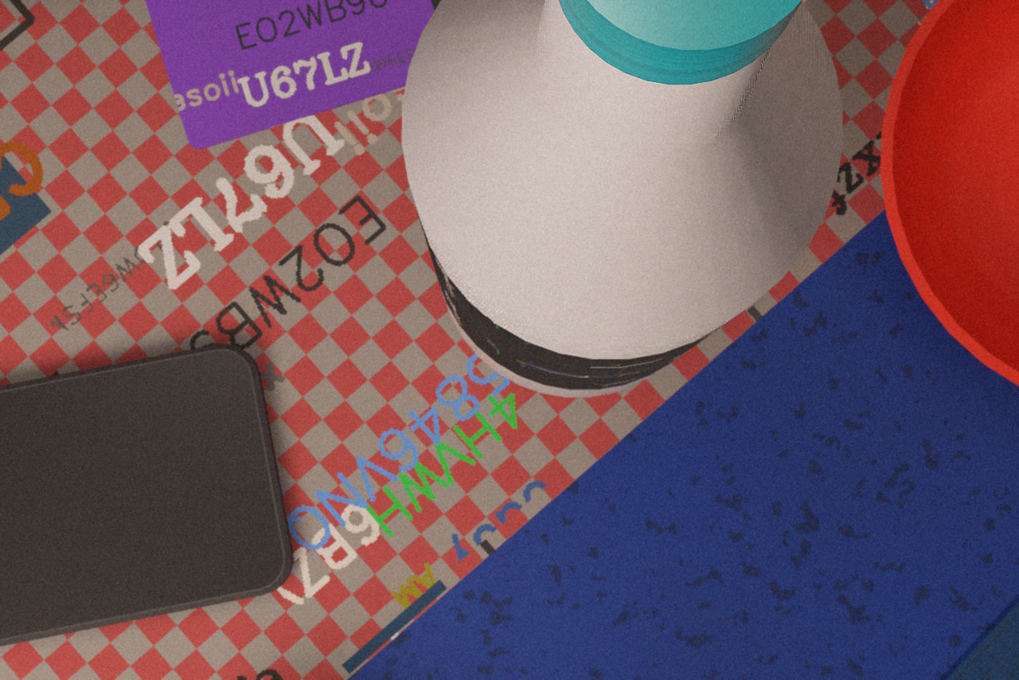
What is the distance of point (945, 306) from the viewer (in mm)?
465

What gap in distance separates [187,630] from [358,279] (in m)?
0.105

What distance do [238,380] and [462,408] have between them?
61 mm

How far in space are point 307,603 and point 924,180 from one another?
0.659 ft

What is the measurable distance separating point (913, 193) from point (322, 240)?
0.159m

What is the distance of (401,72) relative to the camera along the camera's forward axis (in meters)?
0.499

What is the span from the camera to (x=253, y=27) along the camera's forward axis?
50.0cm

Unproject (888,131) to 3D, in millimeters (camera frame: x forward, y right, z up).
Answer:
(460, 96, 53)

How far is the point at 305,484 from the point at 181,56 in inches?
4.84

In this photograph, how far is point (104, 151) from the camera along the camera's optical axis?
0.498 metres

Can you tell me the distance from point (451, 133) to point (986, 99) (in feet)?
0.819

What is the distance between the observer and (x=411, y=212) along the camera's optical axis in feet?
1.631

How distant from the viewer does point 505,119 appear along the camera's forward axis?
272 mm

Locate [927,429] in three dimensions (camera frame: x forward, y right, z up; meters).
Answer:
(0.493, 0.114, -0.024)

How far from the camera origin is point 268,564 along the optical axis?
0.481 metres

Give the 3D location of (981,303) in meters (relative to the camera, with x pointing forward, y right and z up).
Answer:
(0.482, 0.126, 0.010)

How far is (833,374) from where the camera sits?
0.494 metres

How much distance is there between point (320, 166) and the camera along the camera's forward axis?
49.8 centimetres
